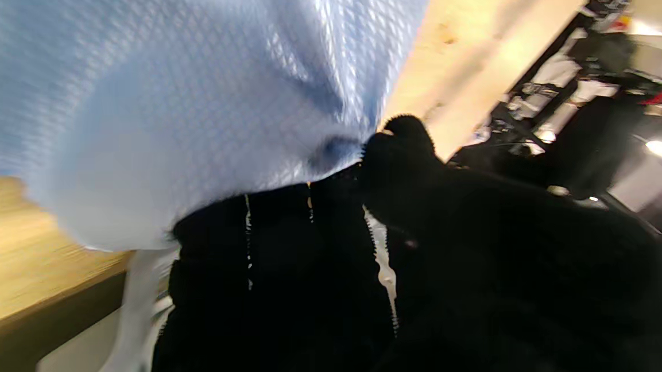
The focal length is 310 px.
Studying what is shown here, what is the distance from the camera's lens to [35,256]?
138mm

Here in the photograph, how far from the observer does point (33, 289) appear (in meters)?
0.150

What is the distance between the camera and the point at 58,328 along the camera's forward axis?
179mm

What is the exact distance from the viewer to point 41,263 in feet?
0.468

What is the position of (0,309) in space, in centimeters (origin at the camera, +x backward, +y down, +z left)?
(-14.5, 5.8, 15.4)

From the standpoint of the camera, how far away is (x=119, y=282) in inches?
7.47

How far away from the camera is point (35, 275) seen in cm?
14.5

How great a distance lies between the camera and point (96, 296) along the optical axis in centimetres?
18.4

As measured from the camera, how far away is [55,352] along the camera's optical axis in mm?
161

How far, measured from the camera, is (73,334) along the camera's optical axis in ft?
0.625
